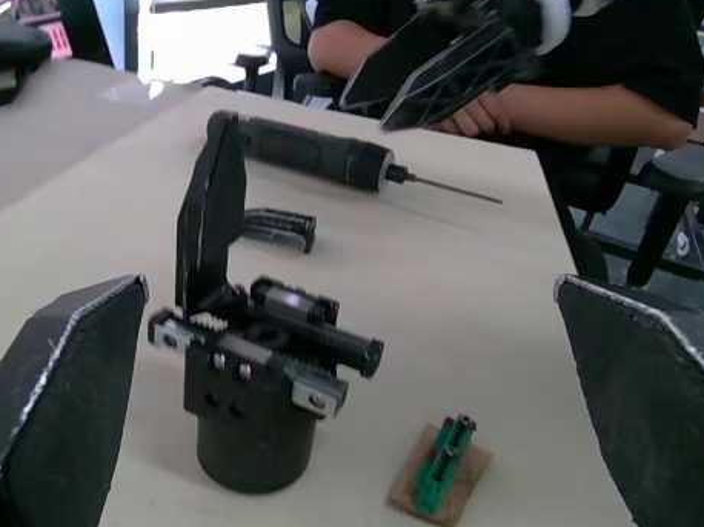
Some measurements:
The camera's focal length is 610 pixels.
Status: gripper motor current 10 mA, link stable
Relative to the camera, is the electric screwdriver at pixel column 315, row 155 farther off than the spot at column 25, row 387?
yes

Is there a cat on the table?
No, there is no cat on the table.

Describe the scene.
A pale tabletop holds a black mechanical assembly, a dark powered screwdriver, a small black part and a green item on a brown base. Dark gripper fingers show at the left and right edges. A person in a black top sits at the far side, near office chairs.

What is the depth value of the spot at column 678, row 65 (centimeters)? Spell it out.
eighty-four centimetres

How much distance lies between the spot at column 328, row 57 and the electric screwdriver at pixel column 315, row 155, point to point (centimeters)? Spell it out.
fifty-eight centimetres

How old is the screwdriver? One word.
Unknown

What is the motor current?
The gripper motor current is 10 mA.

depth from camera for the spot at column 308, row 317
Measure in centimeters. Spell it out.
twenty-three centimetres

